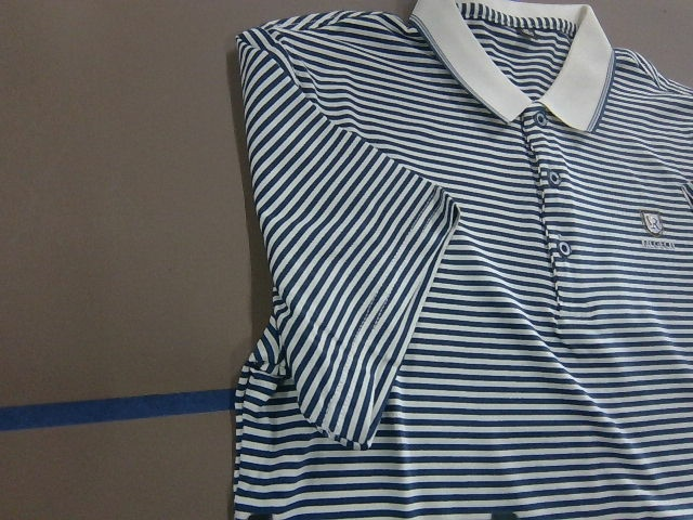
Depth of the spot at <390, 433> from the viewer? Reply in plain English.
About 25.8 cm.
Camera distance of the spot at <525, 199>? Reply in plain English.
Its depth is about 34.1 cm.
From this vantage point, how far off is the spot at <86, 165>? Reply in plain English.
It's about 25.7 cm away.
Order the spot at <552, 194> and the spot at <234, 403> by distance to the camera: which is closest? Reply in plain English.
Going with the spot at <234, 403>.
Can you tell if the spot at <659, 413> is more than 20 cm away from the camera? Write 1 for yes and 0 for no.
1
